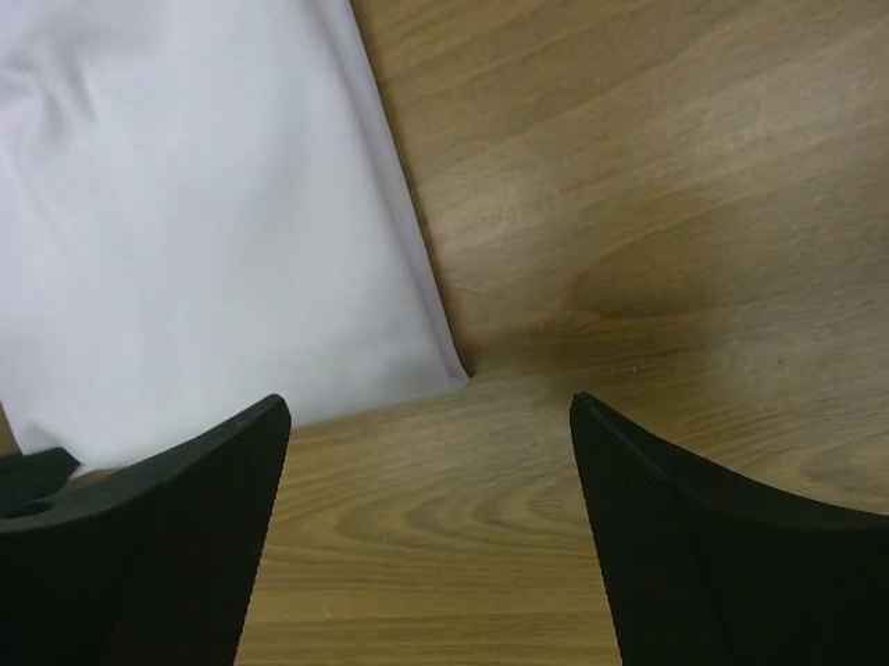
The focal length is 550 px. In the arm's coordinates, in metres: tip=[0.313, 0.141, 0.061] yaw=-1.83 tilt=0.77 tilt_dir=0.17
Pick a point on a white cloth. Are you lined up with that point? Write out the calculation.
White cloth: at (211, 243)
Going straight down, the gripper lands at: (480, 369)
Gap right in the image ≈ -0.088 m
Gap up in the image ≈ 0.045 m
Image right, in the arm's axes = (cos(yaw), sin(yaw)) = (cos(-1.83), sin(-1.83)) = (-0.256, -0.967)
Image up, in the arm's axes = (-sin(yaw), cos(yaw)) = (0.967, -0.256)
Move = gap right × image right + gap up × image up = -0.088 × (-0.256, -0.967) + 0.045 × (0.967, -0.256) = (0.066, 0.074) m
Target = tip + move = (0.313, 0.141) + (0.066, 0.074) = (0.379, 0.215) m
Length of the move = √(0.066² + 0.074²) = 0.099 m
Lined up (within 0.02 m)? 0.099 ≥ 0.02, so no
